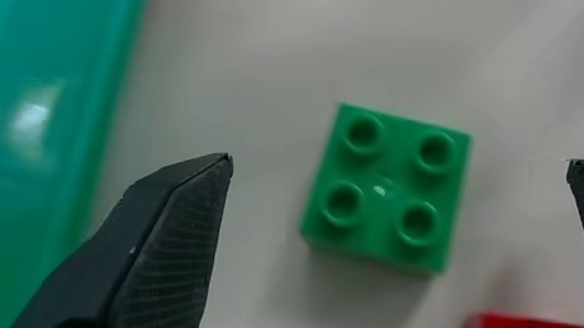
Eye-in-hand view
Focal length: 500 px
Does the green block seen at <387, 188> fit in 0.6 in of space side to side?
No
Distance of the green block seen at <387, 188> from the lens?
11.3 cm
